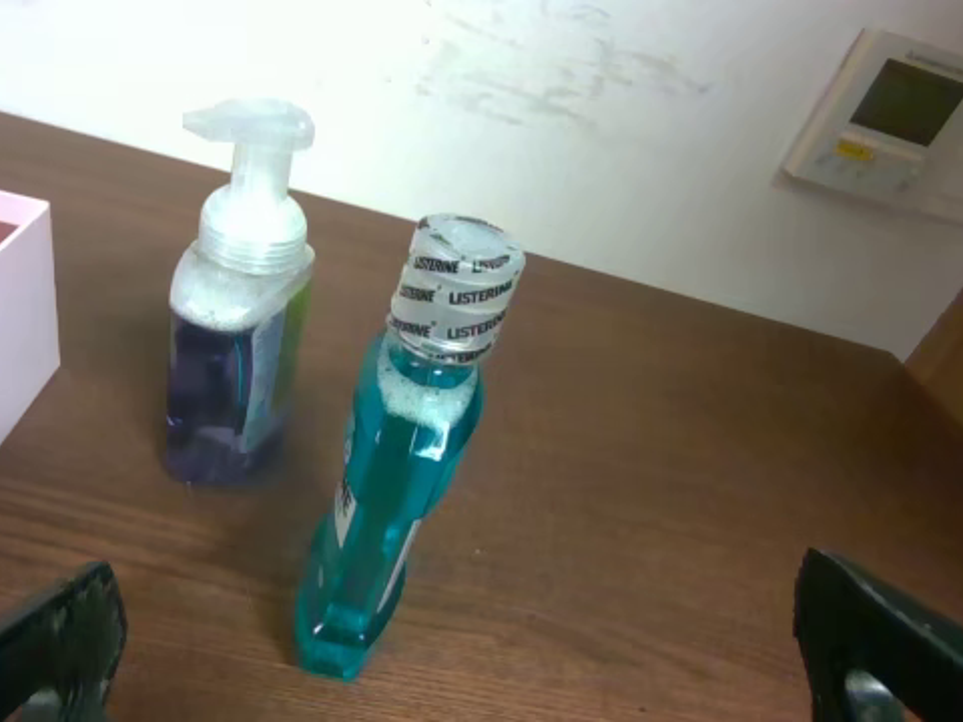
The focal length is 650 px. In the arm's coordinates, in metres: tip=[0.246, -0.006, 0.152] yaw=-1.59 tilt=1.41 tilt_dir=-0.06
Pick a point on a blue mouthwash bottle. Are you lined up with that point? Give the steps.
Blue mouthwash bottle: at (420, 392)
Going straight down, the gripper lands: below the picture
Gap right in the picture ≈ 0.004 m
Gap up in the picture ≈ 0.089 m
Picture right, in the arm's axes = (cos(yaw), sin(yaw)) = (cos(-1.59), sin(-1.59)) = (-0.019, -1.000)
Picture up, in the arm's axes = (-sin(yaw), cos(yaw)) = (1.000, -0.019)
Move = gap right × picture right + gap up × picture up = 0.004 × (-0.019, -1.000) + 0.089 × (1.000, -0.019) = (0.089, -0.006) m
Goal = tip + move = (0.246, -0.006) + (0.089, -0.006) = (0.335, -0.012) m
Distance to move = √(0.089² + (-0.006)²) = 0.089 m
Lined up (within 0.02 m)? 0.089 ≥ 0.02, so no
